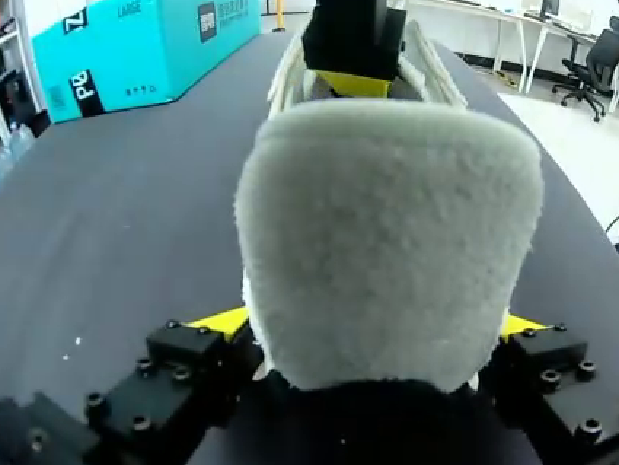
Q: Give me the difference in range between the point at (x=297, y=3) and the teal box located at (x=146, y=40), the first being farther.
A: 210.3 cm.
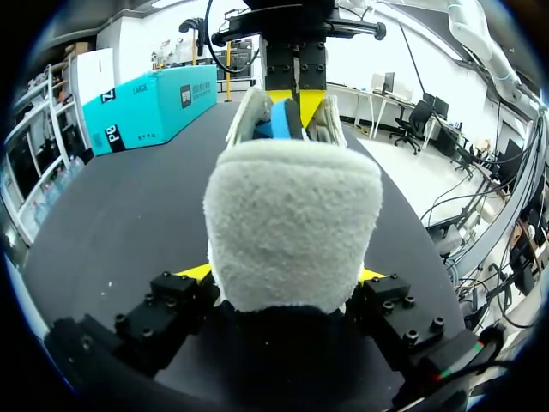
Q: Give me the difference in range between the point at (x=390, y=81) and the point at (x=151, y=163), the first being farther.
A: 177.9 cm.
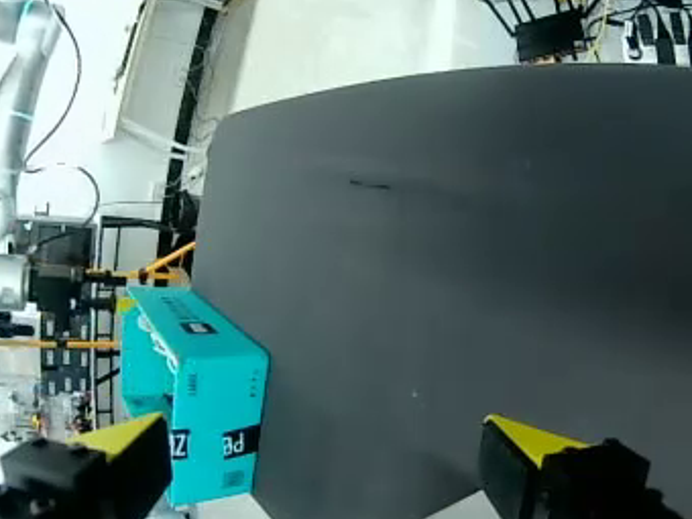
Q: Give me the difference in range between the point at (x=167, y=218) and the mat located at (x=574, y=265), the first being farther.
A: 296.4 cm.
